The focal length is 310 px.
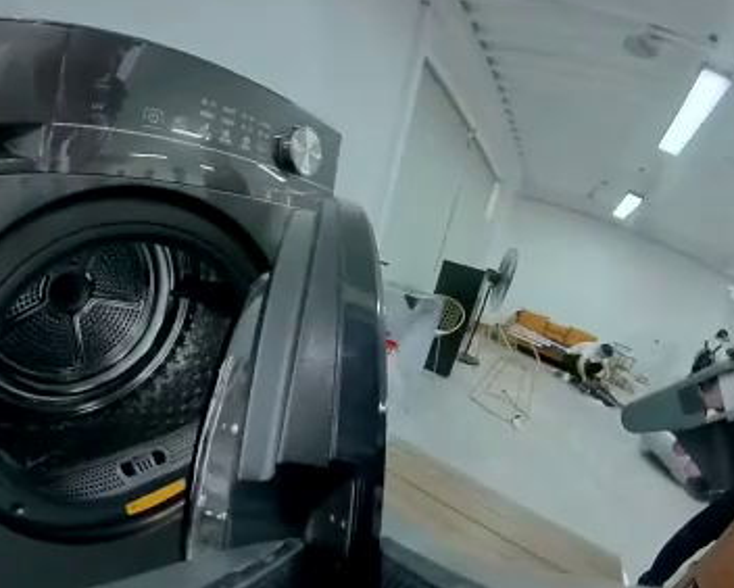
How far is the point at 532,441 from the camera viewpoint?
6.863 ft

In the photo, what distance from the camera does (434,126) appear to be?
2.725m

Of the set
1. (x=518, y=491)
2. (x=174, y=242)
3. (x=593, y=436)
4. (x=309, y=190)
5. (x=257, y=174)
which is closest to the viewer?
(x=174, y=242)

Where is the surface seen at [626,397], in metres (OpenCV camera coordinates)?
(4.254, 1.363, 4.201)

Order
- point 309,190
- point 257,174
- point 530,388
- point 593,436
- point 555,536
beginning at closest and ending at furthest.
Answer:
point 257,174 < point 309,190 < point 555,536 < point 593,436 < point 530,388

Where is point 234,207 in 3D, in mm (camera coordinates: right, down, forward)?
(-149, -106, 356)

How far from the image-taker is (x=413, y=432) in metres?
1.790

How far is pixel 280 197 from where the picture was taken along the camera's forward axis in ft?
1.359

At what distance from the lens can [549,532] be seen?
3.231ft

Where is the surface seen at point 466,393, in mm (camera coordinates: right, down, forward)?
(912, 856, 2699)

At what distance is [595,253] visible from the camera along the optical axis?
4.856m

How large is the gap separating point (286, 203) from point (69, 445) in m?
0.462

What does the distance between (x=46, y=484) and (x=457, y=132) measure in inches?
147.78

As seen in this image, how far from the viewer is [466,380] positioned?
3.032m

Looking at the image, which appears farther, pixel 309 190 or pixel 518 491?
pixel 518 491

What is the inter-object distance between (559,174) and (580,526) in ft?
14.742

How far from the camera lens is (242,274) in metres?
0.393

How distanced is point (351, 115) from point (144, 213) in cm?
159.4

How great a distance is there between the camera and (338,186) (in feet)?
5.584

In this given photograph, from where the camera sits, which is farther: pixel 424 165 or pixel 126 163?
pixel 424 165

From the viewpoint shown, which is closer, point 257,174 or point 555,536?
point 257,174

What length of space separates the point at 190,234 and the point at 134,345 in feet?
1.845

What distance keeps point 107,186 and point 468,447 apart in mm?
2062
